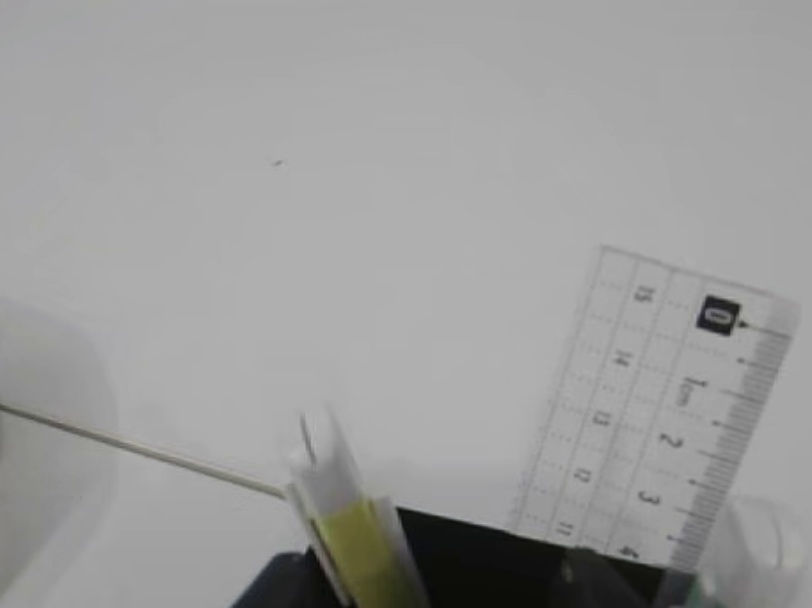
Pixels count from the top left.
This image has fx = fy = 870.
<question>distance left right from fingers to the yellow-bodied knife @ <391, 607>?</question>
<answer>0.5 centimeters to the left</answer>
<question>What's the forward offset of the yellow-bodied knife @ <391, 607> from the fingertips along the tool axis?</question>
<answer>1.4 centimeters</answer>
